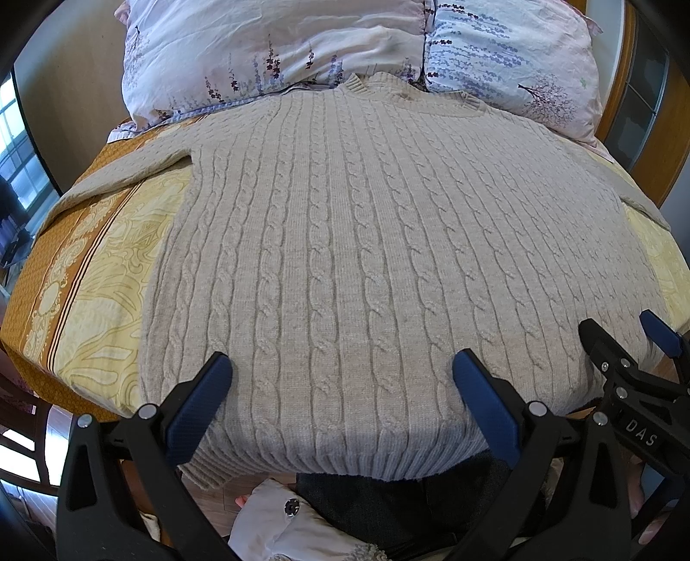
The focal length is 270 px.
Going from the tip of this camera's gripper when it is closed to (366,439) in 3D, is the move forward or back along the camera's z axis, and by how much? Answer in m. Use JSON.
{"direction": "back", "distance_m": 0.036}

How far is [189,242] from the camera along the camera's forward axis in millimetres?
148

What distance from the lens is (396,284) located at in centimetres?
13.3

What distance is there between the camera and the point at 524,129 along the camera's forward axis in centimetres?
28.0

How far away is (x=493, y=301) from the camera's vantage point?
0.125 m

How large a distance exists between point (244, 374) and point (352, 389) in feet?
0.157

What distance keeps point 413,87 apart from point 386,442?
0.434 m

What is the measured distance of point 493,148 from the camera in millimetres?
230

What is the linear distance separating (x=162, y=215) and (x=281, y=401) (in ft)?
0.570

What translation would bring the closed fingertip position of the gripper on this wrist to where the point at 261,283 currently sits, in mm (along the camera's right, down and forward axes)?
(-42, -34, 2)

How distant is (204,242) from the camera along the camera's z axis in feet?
0.488

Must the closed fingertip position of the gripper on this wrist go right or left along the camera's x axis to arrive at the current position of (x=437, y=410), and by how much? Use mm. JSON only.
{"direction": "right", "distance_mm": 40}

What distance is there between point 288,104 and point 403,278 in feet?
0.920

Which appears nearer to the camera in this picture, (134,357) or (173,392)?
(173,392)

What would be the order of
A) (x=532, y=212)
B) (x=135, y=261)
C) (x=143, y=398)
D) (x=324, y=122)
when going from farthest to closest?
(x=324, y=122)
(x=532, y=212)
(x=135, y=261)
(x=143, y=398)

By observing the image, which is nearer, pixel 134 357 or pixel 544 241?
pixel 134 357

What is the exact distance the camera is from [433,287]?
13.2 cm

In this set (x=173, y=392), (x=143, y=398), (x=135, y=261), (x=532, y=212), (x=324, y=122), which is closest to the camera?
(x=173, y=392)

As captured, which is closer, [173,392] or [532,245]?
[173,392]

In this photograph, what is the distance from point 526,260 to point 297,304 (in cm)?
14.2

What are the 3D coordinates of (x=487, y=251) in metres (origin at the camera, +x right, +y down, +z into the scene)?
(0.088, -0.018, 0.144)

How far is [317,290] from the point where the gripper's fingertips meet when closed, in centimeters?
3.3

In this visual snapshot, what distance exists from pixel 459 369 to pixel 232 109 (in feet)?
1.302

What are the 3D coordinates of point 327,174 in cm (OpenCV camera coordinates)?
(-1.3, -8.1, 18.8)

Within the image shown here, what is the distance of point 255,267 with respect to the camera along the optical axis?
138 mm

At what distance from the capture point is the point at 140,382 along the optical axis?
9.8 cm

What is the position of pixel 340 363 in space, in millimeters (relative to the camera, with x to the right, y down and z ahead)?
(-1, 35, 112)
